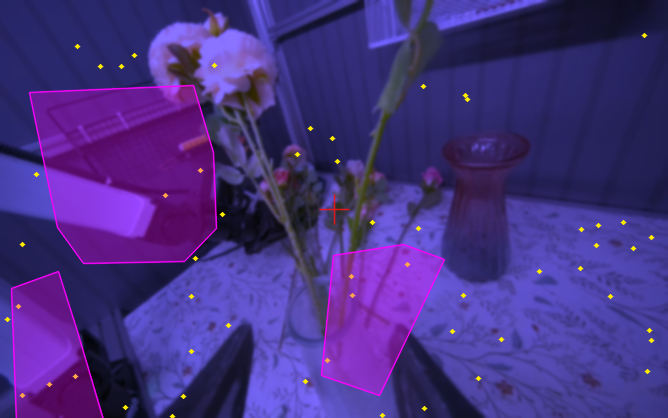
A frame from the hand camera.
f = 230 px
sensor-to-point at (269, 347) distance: 16.1 in
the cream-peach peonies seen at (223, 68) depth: 8.8 in
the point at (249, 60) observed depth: 9.0 in
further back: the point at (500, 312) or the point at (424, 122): the point at (424, 122)
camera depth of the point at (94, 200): 11.7 in
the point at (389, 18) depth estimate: 17.0 in
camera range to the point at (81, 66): 19.4 in
